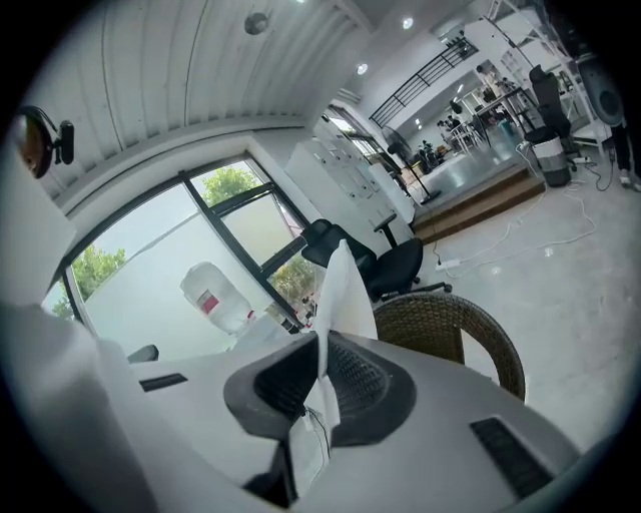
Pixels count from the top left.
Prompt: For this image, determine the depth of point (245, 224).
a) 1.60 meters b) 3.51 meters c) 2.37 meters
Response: a)

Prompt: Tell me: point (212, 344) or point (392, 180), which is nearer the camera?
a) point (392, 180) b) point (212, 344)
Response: b)

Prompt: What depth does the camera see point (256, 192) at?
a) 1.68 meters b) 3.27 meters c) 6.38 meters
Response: a)

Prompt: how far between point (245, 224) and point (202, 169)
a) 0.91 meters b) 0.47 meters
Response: a)

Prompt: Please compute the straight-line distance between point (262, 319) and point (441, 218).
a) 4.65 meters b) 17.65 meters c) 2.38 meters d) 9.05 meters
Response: c)

